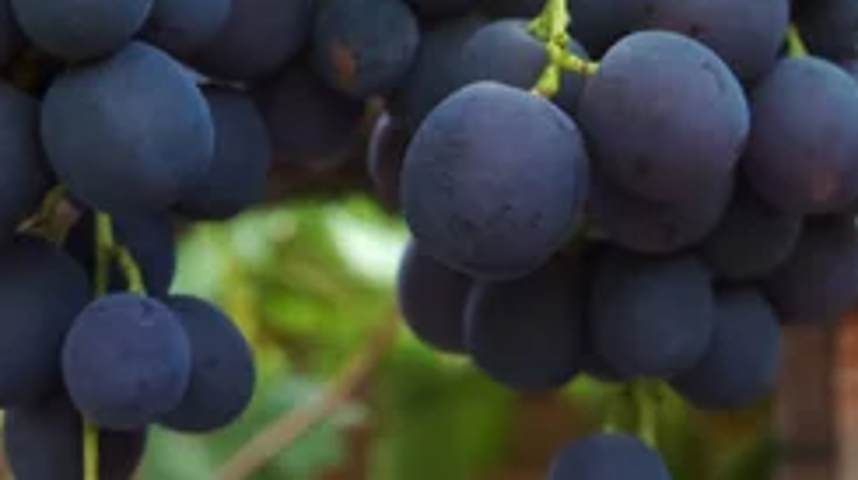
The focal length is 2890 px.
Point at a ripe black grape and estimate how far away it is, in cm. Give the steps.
Location: (495, 180)
Endpoints: (471, 275), (516, 89)
Span in the image = sqrt((516 - 471)^2 + (275 - 89)^2) = 191 px
True span: about 2.3 cm
Distance = focal length * true span / span in the image = 2890 * 2.3 / 191 = 34.8 cm
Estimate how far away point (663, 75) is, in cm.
35.7
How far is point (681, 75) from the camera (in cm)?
35.8
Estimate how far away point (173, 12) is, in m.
0.36
